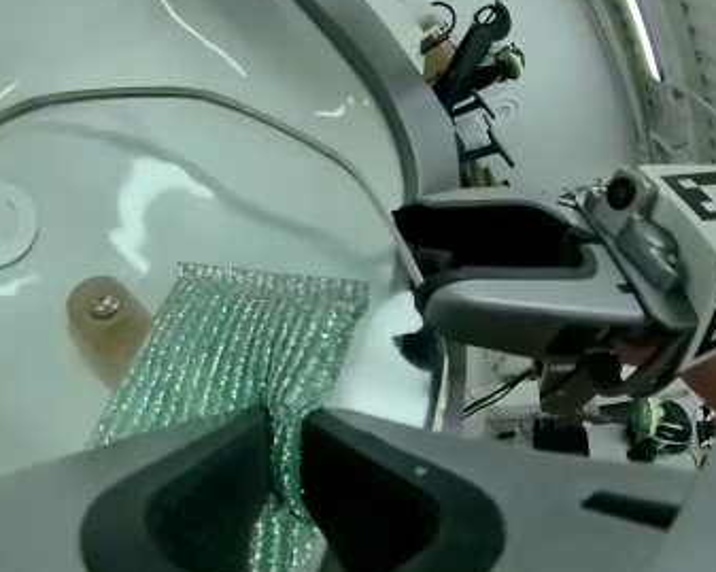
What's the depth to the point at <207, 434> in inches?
3.0 inches.
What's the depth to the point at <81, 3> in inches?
4.4 inches.
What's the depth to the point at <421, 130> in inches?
12.0 inches.
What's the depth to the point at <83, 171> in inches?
6.2 inches.
